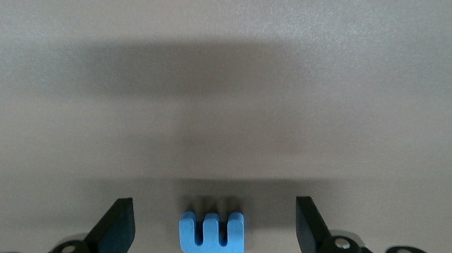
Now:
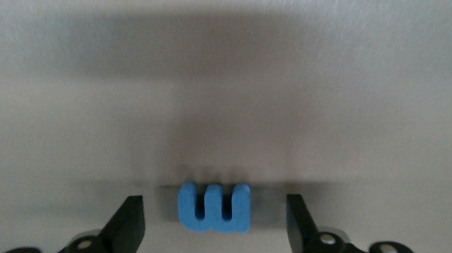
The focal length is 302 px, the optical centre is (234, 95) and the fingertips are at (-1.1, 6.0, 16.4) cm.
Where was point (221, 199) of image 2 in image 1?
[218, 226]
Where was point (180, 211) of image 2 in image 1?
[181, 237]
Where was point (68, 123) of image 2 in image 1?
[76, 139]
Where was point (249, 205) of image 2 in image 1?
[243, 231]
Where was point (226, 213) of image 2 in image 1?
[222, 238]
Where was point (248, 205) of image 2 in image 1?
[242, 231]
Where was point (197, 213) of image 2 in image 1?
[196, 238]
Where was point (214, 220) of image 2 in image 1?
[211, 246]
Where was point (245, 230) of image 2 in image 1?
out of view
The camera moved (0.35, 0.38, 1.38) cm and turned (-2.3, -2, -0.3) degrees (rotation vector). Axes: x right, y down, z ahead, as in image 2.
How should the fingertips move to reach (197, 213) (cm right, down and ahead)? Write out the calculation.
Same point in image 1: (196, 238)
Lens distortion: small
Without the rotation = (196, 238) rotated by (2.3, 2, 0.3) degrees = (207, 223)
Disparity in x = 207 - 197 = 10 px
Pixels from centre = 207 - 234 = -27 px
Depth = (focal length · move right - pixels from centre · move ahead) / disparity = (302 · 0.35 - (-27) · 1.38) / 10 = (105.7 - (-37.26)) / 10 = 142.96 / 10 = 14.3 cm
Right of the camera = (x - centre x) · depth / focal length = (197 - 234) · 14.3 / 302 = -1.8 cm
Down from the camera = (y - centre y) · depth / focal length = (213 - 95) · 14.3 / 302 = 5.6 cm
From the fingertips = (right, down, depth) - fingertips = (-1.8, 5.6, 14.3) - (-1.1, 6.0, 16.4) = (-0.7, -0.4, -2.1) cm
Between the fingers? yes
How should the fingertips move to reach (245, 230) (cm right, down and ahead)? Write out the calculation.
Same point in image 1: out of view, so can't triangulate
Depth by eye ≈ 14.8 cm
Right of the camera = (x - centre x) · depth / focal length = (245 - 234) · 14.8 / 302 = 0.5 cm
Down from the camera = (y - centre y) · depth / focal length = (230 - 95) · 14.8 / 302 = 6.6 cm
From the fingertips = (right, down, depth) - fingertips = (0.5, 6.6, 14.8) - (-1.1, 6.0, 16.4) = (1.6, 0.6, -1.6) cm
Between the fingers? yes
